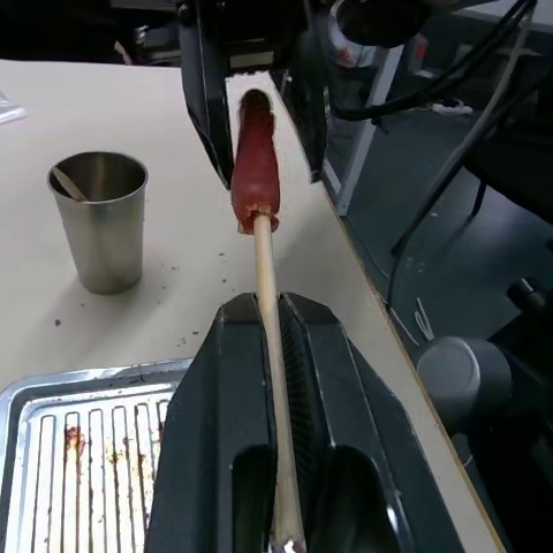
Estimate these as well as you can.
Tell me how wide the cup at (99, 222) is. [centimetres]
About 5.2 cm, judging by the image.
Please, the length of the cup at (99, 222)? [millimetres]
I'd say 92 mm.
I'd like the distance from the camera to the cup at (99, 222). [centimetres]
The camera is 26.9 cm from the cup at (99, 222).
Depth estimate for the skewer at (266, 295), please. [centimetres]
That's 9.6 cm.
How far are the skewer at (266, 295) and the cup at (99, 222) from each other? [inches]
Around 7.7 in.
